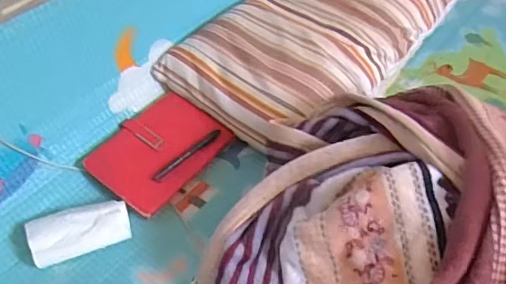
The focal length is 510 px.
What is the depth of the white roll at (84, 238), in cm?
73.6
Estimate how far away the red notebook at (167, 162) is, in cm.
83.2
